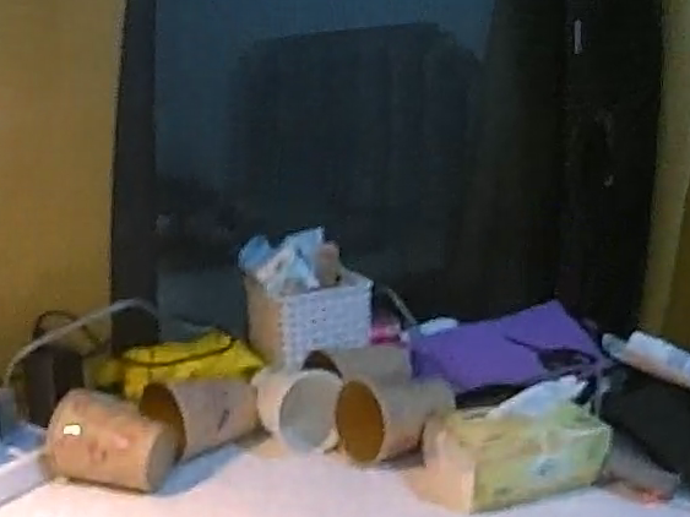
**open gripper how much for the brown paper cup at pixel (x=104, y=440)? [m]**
About 0.067 m

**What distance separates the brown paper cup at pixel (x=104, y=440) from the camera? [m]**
About 0.541 m

